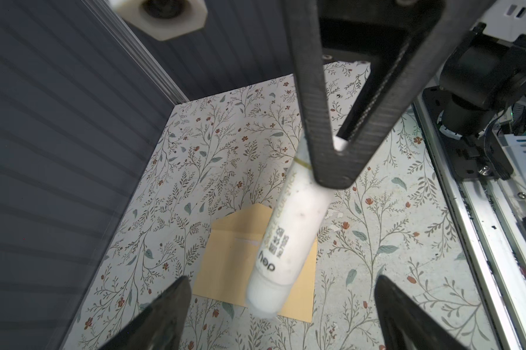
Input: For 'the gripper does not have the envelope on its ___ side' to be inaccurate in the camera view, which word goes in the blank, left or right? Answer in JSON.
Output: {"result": "left"}
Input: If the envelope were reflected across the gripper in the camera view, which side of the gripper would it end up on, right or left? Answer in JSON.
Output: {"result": "right"}
